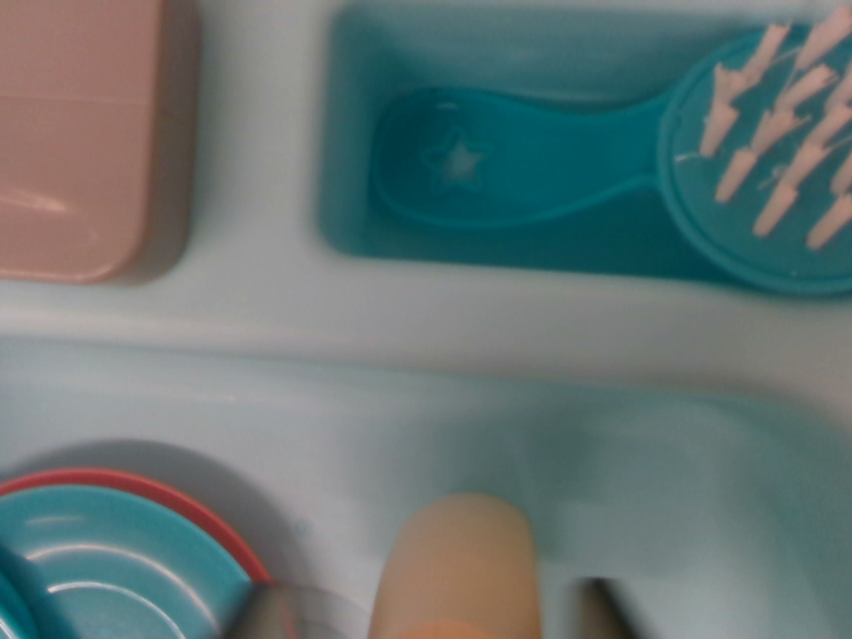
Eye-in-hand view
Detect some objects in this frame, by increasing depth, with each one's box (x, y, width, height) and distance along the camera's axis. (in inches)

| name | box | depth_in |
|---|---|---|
| teal hairbrush | [371, 5, 481, 289] | 4.4 |
| teal plate | [0, 486, 252, 153] | 7.1 |

